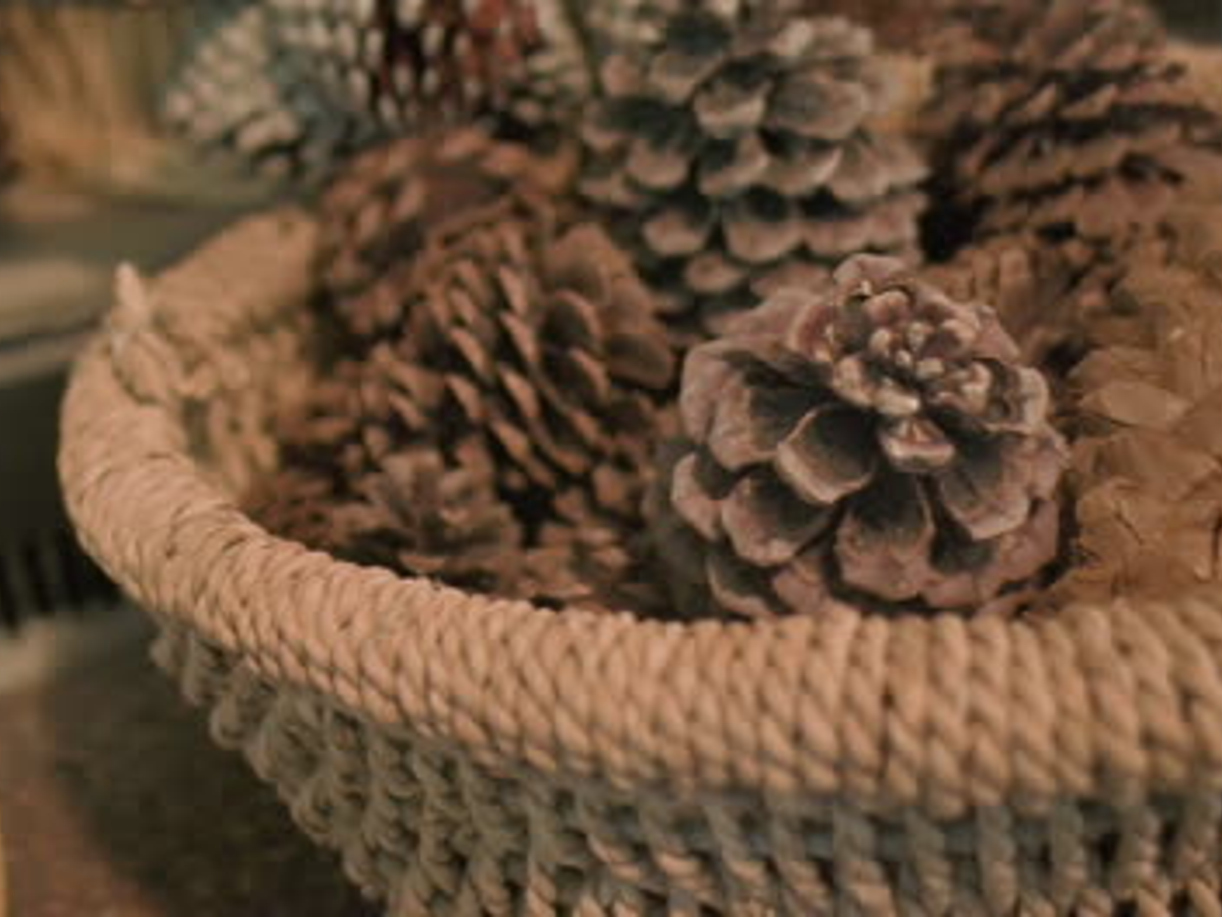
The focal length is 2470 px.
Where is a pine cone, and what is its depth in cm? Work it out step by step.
Location: (862, 456)
Endpoints: (657, 488), (1057, 435)
Size in the image = √((1057 - 657)² + (488 - 435)²) = 403 px
True size ≈ 7.0 cm
Distance = focal length · true size / size in the image = 2470 · 7.0 / 403 = 42.9 cm
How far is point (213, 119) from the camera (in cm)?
59.6
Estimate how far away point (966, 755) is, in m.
0.37
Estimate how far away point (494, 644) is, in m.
0.40
